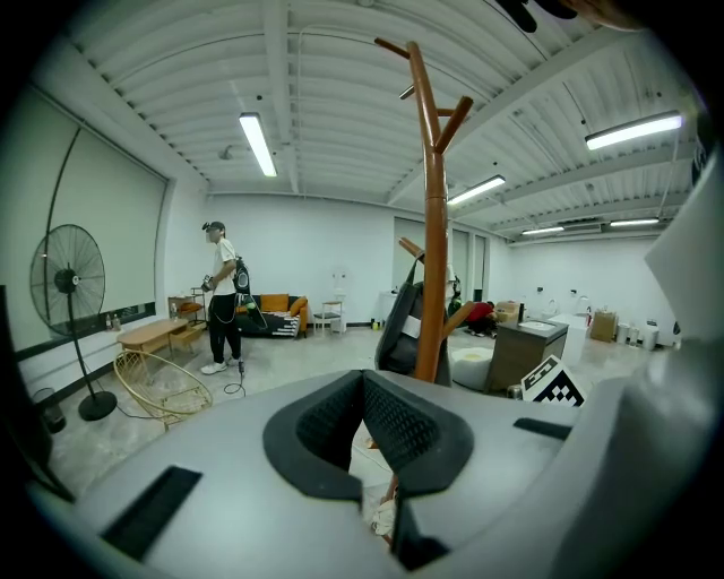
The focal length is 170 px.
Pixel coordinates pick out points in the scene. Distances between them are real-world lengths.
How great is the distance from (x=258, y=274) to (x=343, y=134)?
374.6cm

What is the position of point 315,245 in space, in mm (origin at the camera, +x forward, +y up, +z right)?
(4402, 1116, -1305)

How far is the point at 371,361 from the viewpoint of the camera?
288.1 centimetres

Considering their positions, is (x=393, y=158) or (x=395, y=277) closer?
(x=393, y=158)

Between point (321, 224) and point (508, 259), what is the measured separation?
706.3cm

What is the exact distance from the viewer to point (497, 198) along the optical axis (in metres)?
3.50

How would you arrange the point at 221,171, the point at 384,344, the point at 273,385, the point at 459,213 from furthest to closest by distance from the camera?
1. the point at 459,213
2. the point at 221,171
3. the point at 273,385
4. the point at 384,344

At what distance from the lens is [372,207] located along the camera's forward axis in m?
4.74

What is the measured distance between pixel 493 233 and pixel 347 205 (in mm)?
5197

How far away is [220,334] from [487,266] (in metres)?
7.52

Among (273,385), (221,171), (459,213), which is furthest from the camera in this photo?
(459,213)

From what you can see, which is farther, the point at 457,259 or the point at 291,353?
the point at 457,259

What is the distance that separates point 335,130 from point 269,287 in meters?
3.83

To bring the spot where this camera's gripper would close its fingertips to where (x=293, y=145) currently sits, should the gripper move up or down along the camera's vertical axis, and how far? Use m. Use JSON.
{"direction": "up", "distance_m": 2.530}

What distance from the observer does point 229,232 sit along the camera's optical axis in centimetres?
375.9

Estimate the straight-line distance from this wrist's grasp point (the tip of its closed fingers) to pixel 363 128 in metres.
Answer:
3.30

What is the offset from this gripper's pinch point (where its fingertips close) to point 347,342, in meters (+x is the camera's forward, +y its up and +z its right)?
(3.602, -1.169, -0.368)

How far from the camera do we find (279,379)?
6.912ft

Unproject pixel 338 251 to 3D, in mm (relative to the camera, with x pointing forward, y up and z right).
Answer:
(4563, 983, -684)

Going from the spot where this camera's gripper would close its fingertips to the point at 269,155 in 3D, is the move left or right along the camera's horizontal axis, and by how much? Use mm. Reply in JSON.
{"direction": "left", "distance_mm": 1492}

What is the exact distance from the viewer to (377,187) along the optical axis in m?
4.13

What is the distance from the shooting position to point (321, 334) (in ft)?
13.43

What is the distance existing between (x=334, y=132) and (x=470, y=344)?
16.953 feet

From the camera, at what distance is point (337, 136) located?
2.33 m

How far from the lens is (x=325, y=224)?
4.43 meters

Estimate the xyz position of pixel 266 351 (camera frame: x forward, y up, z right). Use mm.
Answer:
(2883, -1209, -1850)

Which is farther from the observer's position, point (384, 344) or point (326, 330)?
point (326, 330)
